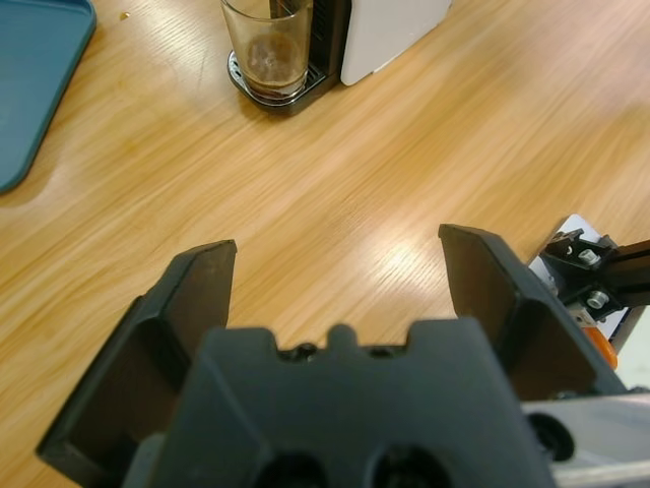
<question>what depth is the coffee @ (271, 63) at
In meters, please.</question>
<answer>0.257 meters</answer>
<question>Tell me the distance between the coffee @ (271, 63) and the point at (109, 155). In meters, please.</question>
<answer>0.181 meters</answer>
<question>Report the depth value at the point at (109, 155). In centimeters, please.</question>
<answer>29.1 centimeters</answer>
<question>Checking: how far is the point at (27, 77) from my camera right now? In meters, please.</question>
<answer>0.291 meters</answer>
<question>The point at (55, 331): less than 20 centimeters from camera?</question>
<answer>nope</answer>
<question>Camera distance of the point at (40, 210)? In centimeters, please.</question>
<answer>27.2 centimeters</answer>
